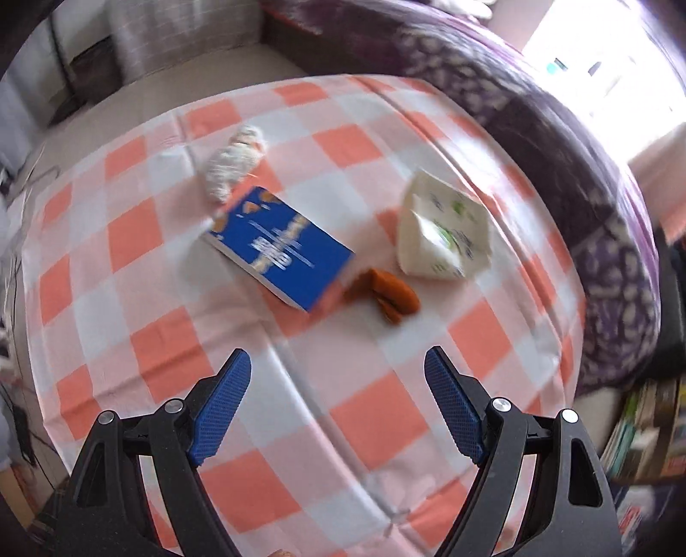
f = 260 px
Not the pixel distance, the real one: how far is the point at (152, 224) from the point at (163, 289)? 62 mm
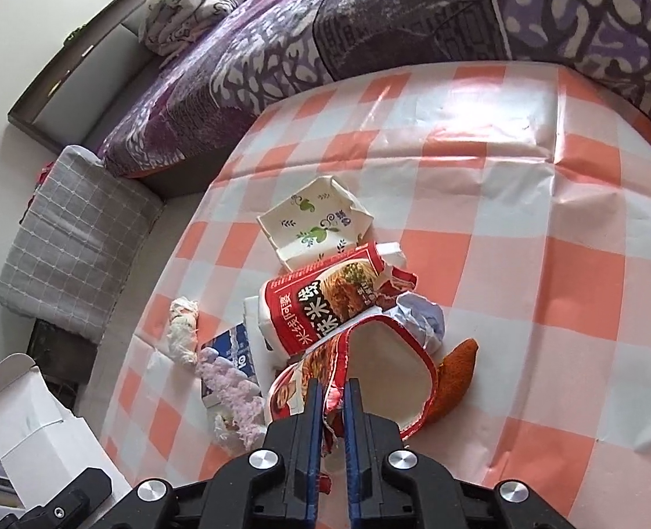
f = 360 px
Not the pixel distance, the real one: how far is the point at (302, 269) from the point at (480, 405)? 147 mm
